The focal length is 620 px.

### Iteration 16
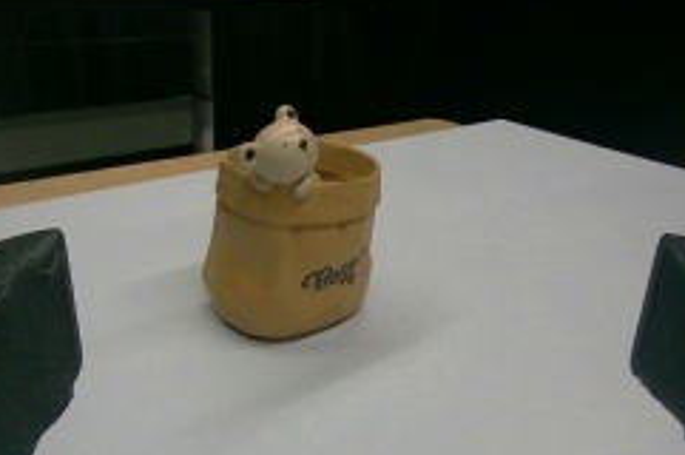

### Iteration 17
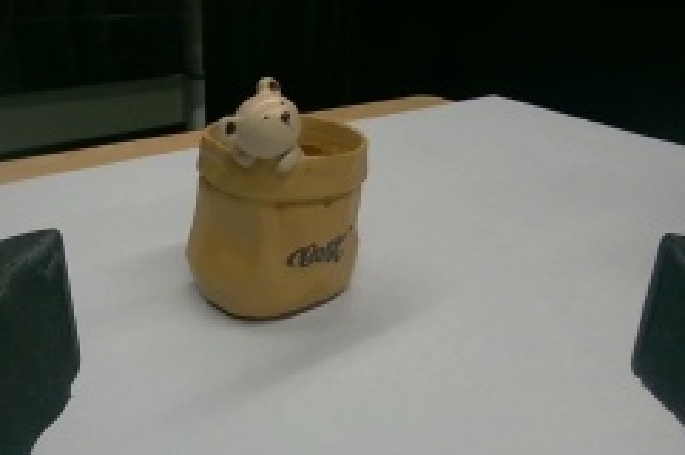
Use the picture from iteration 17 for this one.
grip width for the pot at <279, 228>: 3 inches.
